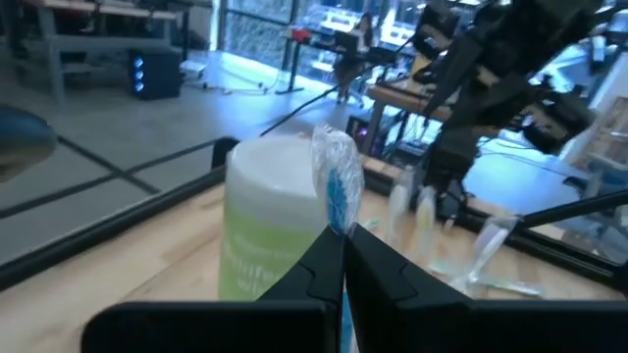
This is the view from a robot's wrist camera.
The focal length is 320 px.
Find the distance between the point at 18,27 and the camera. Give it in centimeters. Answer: about 272.2 centimeters
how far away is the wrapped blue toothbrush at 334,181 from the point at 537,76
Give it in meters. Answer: about 0.309 meters
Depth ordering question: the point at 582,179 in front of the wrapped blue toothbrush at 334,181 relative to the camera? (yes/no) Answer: no
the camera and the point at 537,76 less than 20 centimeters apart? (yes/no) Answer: no
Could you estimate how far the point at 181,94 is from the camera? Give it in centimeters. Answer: about 371.8 centimeters
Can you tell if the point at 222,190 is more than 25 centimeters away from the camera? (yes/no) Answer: yes
